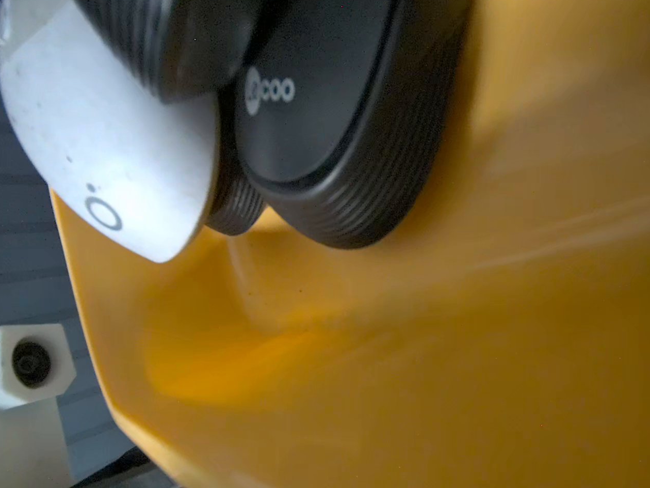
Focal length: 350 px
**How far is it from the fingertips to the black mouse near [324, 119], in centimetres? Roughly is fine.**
It's 9 centimetres.

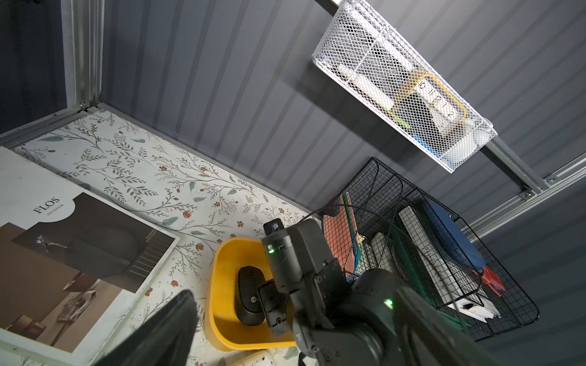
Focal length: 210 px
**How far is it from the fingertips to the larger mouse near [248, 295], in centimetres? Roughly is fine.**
It's 31 centimetres.

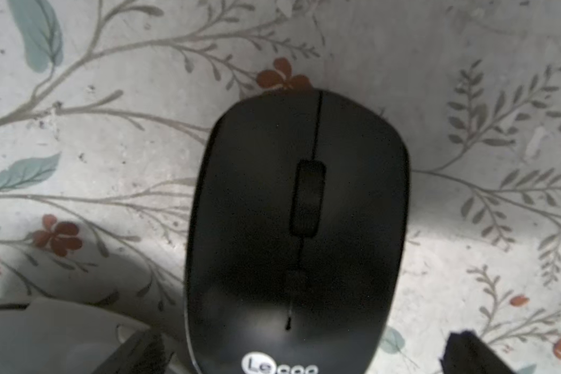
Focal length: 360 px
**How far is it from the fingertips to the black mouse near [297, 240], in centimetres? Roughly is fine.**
It's 3 centimetres.

